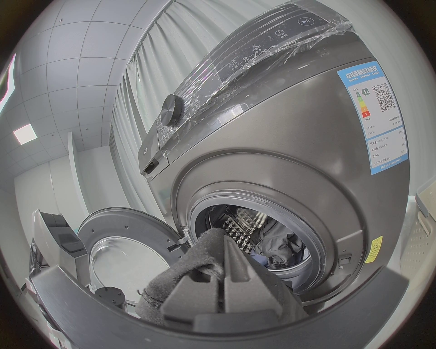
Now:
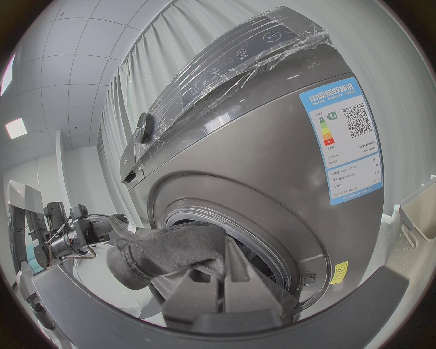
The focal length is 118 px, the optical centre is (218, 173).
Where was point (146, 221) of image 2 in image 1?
[168, 213]
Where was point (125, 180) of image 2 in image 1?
[145, 172]
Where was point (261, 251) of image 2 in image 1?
[301, 231]
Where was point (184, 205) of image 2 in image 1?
[217, 189]
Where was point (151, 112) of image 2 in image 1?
[178, 94]
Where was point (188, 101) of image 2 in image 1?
[227, 76]
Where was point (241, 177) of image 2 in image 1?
[287, 150]
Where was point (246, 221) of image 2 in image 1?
[288, 200]
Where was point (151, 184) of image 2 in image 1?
[178, 170]
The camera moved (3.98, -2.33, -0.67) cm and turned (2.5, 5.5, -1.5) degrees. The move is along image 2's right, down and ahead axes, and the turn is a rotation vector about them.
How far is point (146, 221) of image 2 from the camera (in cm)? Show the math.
Same point in image 1: (168, 213)
Lens distortion: too large to triangulate
Depth ≈ 34.3 cm
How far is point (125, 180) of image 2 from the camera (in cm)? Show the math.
Same point in image 1: (145, 172)
Lens distortion: too large to triangulate
Depth ≈ 33.8 cm
